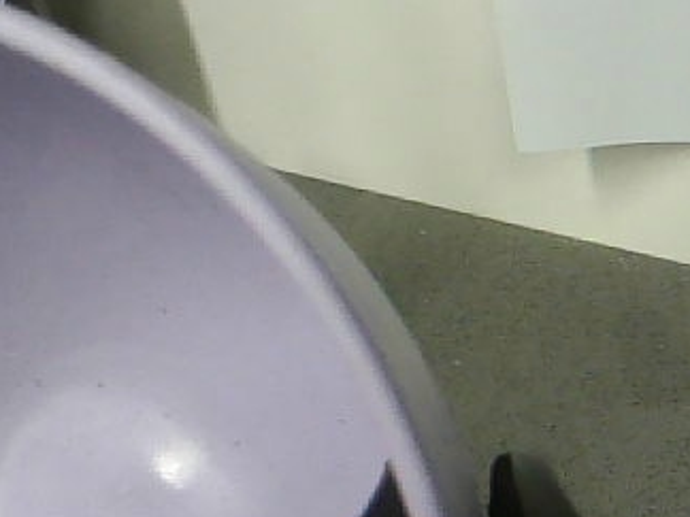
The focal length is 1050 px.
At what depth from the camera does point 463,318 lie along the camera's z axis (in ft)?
2.469

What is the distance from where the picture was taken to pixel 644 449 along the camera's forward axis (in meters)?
0.601

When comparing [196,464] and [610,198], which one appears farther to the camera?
[610,198]

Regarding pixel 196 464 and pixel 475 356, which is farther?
pixel 475 356

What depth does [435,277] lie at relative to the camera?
803mm

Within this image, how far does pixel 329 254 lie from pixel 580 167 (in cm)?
67.5

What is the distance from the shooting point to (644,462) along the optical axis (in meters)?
0.594

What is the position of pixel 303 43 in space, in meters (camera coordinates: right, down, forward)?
(-0.034, -0.179, 0.885)

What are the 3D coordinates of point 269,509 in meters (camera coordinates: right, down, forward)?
(-0.011, 0.037, 0.156)

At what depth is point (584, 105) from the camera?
651 mm

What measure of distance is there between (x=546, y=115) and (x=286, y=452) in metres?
0.542

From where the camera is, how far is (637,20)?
604 millimetres

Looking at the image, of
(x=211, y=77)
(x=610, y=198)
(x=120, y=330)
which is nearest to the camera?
(x=120, y=330)

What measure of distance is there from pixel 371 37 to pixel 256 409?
0.697m

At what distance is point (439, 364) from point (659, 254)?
0.182m

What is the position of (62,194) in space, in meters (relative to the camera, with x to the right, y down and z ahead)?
(-0.037, -0.008, 0.146)

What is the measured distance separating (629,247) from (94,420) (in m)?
0.645

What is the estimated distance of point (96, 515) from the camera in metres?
0.167

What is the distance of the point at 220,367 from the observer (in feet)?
0.505

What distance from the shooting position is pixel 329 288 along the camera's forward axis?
96 millimetres

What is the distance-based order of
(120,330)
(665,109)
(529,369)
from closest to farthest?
(120,330) < (665,109) < (529,369)

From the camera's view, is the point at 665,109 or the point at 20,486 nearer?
the point at 20,486

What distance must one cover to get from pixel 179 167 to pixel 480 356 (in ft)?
1.957
